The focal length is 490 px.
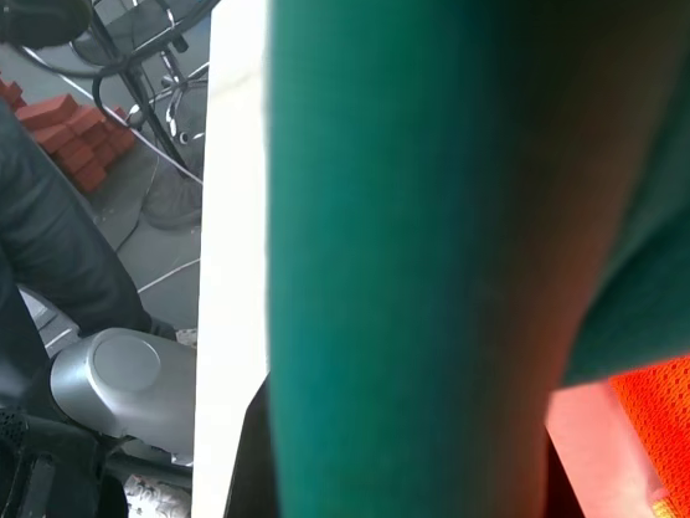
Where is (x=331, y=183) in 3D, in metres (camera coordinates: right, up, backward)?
(-0.001, 0.008, -0.055)

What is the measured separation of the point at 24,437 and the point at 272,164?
0.339m

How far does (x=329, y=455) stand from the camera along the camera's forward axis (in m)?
0.061

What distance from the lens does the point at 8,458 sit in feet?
0.937

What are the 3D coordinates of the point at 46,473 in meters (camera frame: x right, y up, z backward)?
(-0.184, -0.133, -0.296)

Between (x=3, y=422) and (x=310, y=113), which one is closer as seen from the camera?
(x=310, y=113)

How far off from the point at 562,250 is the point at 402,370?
0.079 ft

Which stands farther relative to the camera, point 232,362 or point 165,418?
point 165,418

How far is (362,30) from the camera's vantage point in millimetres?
47

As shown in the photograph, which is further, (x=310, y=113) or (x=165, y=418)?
(x=165, y=418)

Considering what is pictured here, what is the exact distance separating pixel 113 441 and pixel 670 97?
42.5 cm

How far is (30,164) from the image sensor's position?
72.8cm

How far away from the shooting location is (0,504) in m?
0.266

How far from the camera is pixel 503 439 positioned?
0.061 metres

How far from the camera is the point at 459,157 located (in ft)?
0.171

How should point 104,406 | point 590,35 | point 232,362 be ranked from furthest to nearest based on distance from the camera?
point 104,406, point 232,362, point 590,35

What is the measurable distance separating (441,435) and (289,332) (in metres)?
0.022

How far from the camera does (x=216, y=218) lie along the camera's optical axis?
341mm

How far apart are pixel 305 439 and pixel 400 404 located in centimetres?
1.4

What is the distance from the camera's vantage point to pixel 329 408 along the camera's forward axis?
6.0cm

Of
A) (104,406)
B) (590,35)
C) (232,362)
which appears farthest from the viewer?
(104,406)

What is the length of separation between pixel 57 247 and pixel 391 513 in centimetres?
88.0

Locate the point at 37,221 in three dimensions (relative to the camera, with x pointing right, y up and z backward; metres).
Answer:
(-0.480, 0.058, -0.758)
